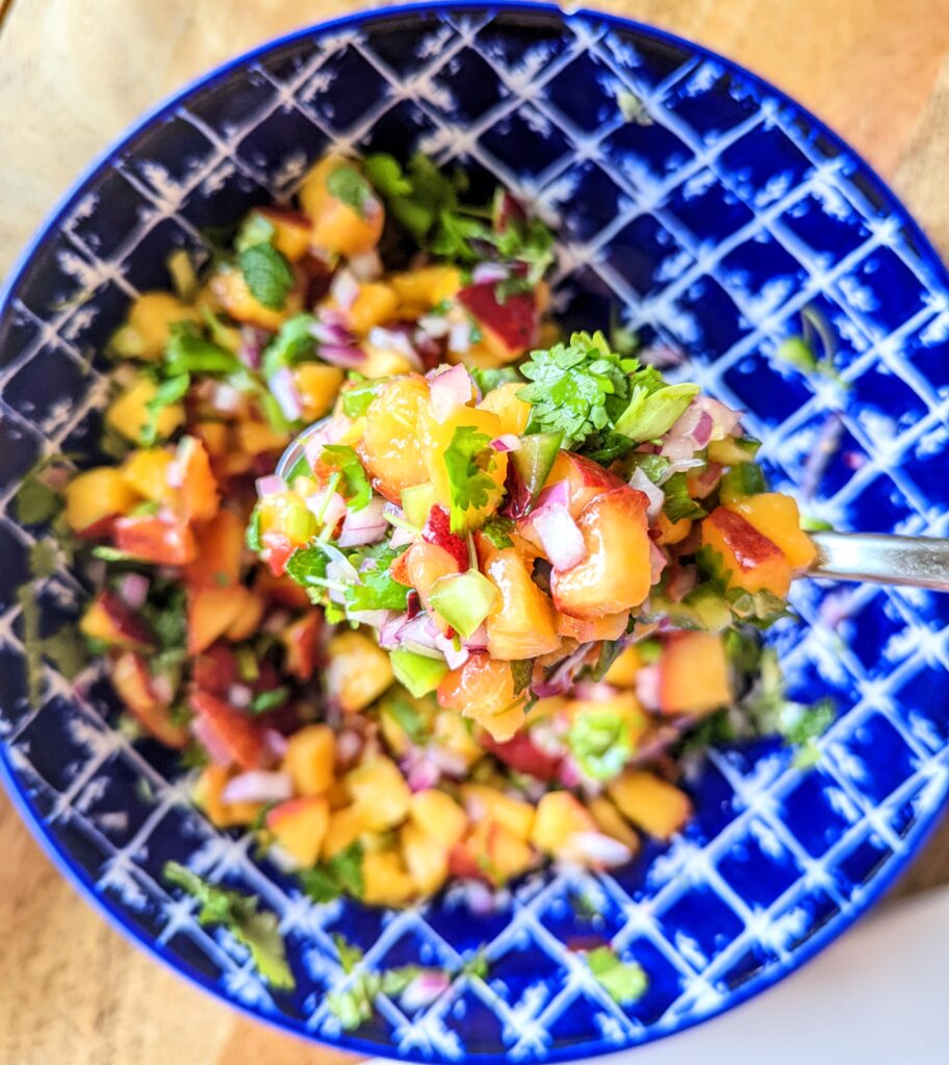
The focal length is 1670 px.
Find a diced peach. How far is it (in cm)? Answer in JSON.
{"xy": [607, 559], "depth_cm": 23.7}
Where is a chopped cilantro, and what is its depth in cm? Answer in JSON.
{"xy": [238, 923], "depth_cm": 29.3}
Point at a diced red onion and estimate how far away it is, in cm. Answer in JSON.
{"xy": [258, 787], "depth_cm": 30.5}
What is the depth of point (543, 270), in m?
0.304
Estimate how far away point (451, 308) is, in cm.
30.0
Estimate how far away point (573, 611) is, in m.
0.241
